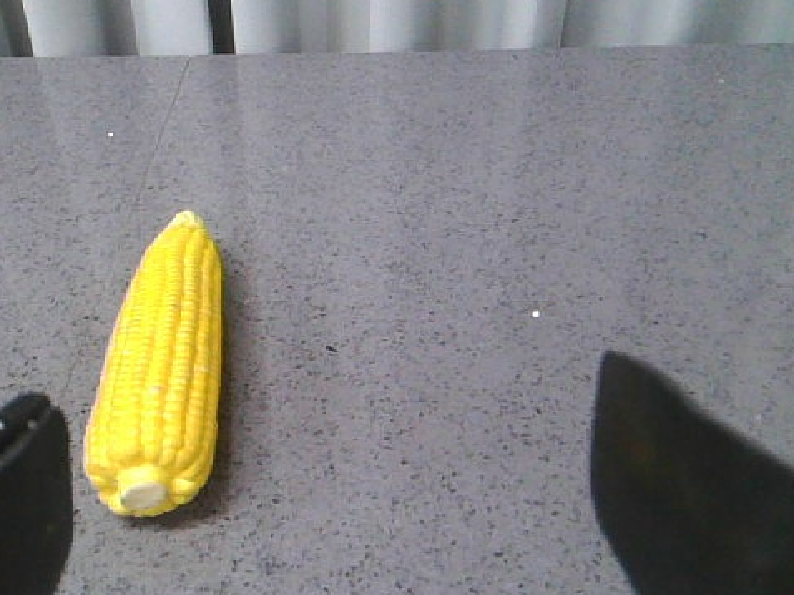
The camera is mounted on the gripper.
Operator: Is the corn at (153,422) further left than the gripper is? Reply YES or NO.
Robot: YES
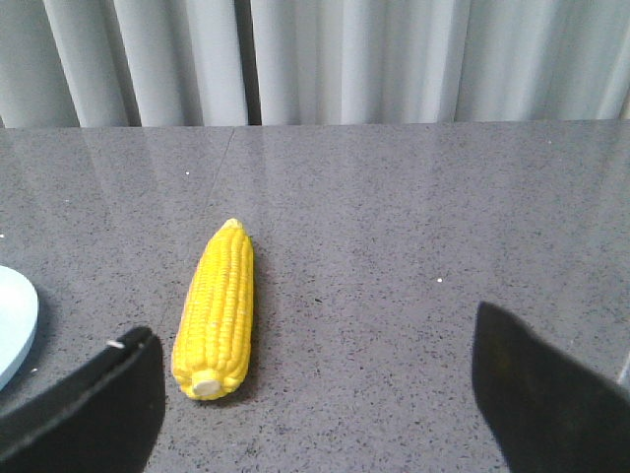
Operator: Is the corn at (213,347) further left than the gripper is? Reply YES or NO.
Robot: YES
